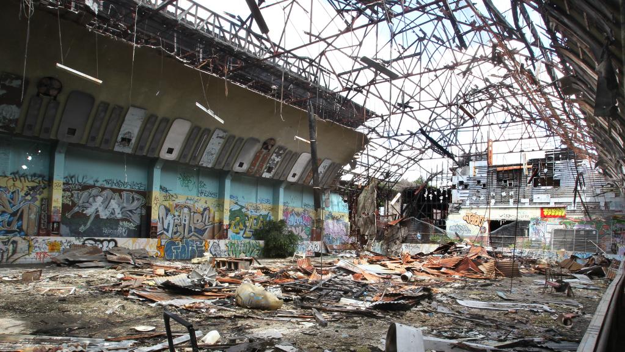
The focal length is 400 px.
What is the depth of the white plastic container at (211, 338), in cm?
612.7
